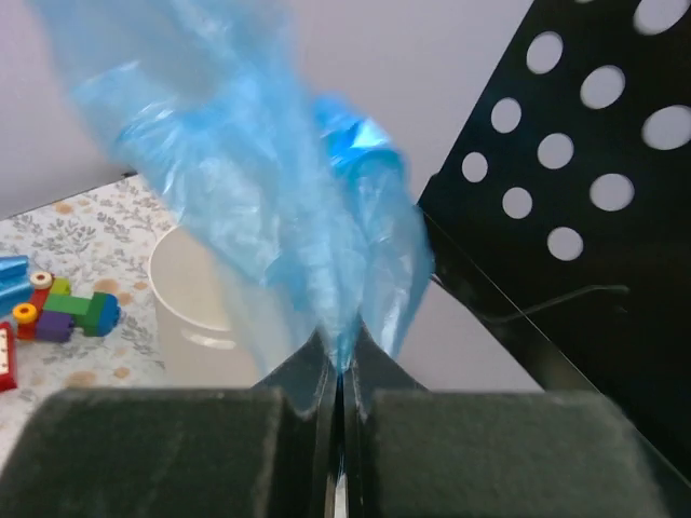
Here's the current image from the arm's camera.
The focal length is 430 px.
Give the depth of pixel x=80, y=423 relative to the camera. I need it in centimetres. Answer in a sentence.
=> From the lens, pixel x=80, y=423 is about 3.2 cm away.
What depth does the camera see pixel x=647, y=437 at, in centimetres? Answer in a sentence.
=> From where the picture was taken, pixel x=647, y=437 is about 25.6 cm away.
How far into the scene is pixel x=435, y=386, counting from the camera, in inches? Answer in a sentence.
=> Along the camera's viewing axis, pixel x=435, y=386 is 29.7 in out.
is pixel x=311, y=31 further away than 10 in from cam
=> Yes
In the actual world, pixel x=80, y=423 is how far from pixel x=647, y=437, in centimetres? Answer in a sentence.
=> The distance separating pixel x=80, y=423 and pixel x=647, y=437 is roughly 31.7 cm.
